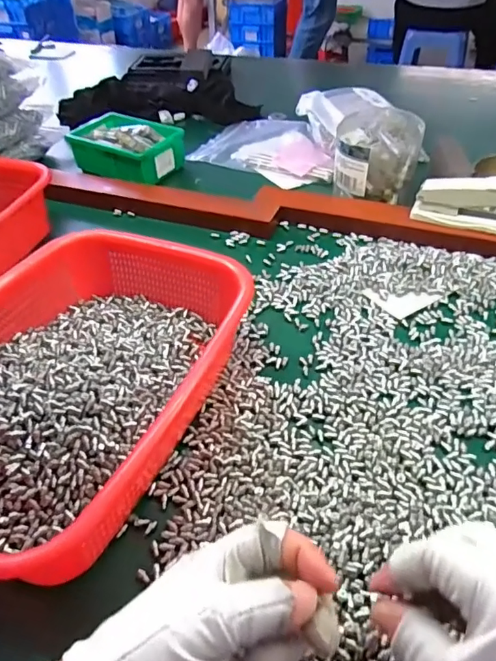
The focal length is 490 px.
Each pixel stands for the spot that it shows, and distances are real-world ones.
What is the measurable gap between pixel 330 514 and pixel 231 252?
0.334m

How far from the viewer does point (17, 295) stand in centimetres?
42.3

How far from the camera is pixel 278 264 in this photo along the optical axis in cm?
53.3

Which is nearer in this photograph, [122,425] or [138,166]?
[122,425]

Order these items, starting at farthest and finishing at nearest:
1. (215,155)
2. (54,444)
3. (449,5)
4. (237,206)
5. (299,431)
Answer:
1. (449,5)
2. (215,155)
3. (237,206)
4. (299,431)
5. (54,444)

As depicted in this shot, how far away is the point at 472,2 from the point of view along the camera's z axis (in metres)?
2.248

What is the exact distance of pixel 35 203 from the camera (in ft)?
1.794

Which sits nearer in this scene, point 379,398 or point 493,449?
point 493,449

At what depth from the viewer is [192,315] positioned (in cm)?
46.4

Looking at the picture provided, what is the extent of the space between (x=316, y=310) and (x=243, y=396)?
0.424 ft

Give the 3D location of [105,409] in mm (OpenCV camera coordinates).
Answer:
(-102, 57, 352)

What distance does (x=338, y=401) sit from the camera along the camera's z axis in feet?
1.274

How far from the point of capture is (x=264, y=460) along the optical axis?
0.350m

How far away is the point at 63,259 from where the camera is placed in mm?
449

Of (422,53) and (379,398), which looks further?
(422,53)

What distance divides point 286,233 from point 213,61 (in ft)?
1.939

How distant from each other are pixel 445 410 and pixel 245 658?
242mm

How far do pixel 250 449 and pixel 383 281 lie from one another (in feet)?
0.764

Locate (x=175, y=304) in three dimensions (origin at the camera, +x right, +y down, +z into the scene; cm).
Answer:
(-7.0, -2.5, 47.3)

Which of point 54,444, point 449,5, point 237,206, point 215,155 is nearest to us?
point 54,444

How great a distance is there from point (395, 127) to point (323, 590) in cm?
62.5

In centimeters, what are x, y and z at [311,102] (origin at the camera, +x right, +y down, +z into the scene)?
(9.2, -33.2, 71.6)

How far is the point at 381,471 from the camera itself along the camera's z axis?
13.45 inches
